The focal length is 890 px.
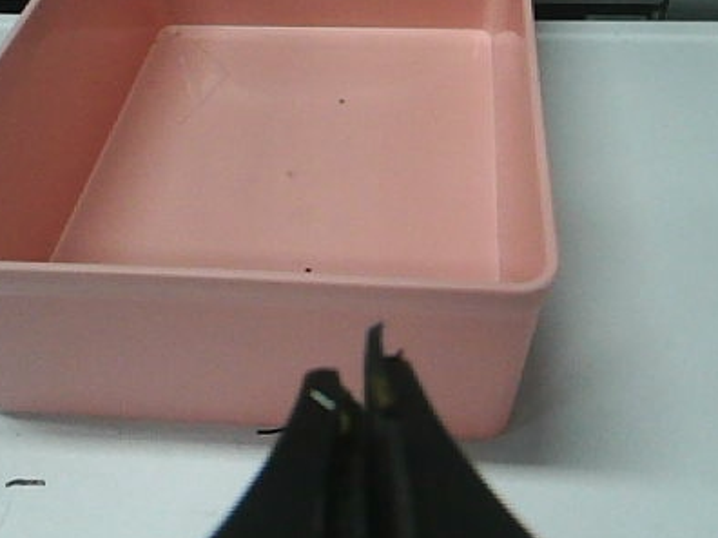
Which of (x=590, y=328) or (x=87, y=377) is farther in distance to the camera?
(x=590, y=328)

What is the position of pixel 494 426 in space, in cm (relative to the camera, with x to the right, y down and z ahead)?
(5.2, 6.1, 35.6)

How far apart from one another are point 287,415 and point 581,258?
165 mm

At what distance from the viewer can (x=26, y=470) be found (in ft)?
1.198

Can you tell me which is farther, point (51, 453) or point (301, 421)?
point (51, 453)

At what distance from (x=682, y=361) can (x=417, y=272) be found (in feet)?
0.399

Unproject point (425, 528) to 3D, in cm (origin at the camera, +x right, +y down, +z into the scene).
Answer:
(0.6, 2.2, 7.9)

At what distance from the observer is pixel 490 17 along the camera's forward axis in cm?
54.9

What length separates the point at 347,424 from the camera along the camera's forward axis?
99mm

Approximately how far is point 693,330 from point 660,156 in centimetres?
11.8

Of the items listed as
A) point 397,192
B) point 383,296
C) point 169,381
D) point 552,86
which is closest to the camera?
point 383,296

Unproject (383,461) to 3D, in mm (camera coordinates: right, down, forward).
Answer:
(2, 19, 92)

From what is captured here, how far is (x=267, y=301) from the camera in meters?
0.301

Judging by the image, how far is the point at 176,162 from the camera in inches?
19.04

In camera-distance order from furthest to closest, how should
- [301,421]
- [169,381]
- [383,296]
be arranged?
[169,381], [383,296], [301,421]

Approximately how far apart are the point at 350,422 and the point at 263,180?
0.382m

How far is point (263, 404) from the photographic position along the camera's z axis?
35.6 centimetres

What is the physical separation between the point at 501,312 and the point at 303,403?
0.198 m

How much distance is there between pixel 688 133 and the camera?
0.491 m

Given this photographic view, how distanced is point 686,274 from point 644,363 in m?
0.058

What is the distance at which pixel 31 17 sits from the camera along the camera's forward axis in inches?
16.10

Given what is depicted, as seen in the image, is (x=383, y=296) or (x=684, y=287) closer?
(x=383, y=296)

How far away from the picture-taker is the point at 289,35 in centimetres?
56.6
